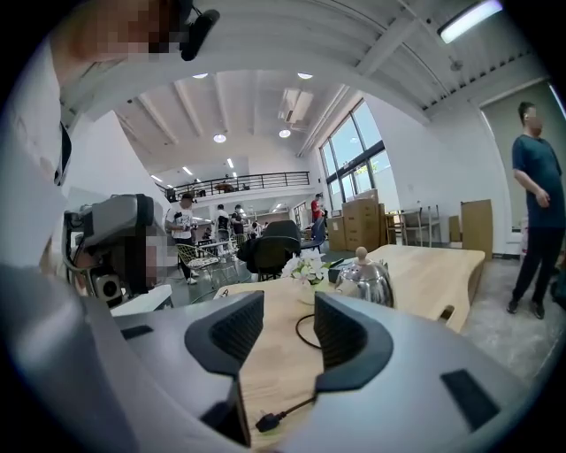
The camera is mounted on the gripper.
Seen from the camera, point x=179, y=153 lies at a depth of 474 cm.
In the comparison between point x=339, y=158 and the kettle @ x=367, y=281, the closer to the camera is the kettle @ x=367, y=281.
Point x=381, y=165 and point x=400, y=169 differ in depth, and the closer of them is point x=400, y=169.
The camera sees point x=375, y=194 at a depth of 245 cm.
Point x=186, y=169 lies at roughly 535 cm from the camera.
